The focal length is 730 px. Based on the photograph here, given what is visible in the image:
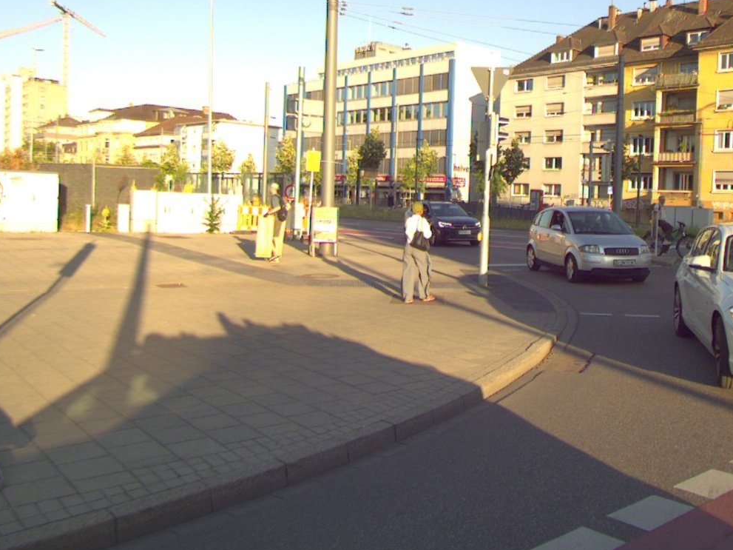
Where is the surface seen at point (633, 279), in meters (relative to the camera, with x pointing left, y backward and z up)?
(-5.56, -14.94, -0.09)

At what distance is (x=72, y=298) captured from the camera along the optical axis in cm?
1107

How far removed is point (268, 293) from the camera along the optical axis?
12113mm

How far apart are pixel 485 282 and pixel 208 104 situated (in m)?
19.8

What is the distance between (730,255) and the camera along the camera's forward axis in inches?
322

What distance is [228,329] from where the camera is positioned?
8.54 m

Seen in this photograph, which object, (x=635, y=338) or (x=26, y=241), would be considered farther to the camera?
(x=26, y=241)

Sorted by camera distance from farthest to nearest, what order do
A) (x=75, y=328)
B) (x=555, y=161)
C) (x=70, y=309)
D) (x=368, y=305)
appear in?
(x=555, y=161) > (x=368, y=305) > (x=70, y=309) > (x=75, y=328)

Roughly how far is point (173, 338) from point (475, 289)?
21.2 feet

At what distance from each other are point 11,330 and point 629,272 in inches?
431

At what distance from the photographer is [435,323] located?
9.23 metres

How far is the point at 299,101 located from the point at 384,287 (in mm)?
13037

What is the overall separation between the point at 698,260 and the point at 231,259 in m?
11.7

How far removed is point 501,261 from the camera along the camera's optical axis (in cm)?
1858

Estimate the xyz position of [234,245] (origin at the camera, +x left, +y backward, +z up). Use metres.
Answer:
(3.62, -20.63, 0.81)

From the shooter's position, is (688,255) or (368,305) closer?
(688,255)

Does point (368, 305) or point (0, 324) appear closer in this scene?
point (0, 324)

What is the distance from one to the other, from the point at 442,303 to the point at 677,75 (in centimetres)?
5911

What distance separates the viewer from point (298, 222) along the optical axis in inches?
986

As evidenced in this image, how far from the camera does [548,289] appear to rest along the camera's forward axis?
43.4 ft

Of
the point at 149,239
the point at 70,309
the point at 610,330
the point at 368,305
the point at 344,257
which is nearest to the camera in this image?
the point at 610,330

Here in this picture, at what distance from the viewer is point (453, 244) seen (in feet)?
82.0

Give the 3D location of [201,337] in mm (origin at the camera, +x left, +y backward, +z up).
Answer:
(1745, -8083, -624)
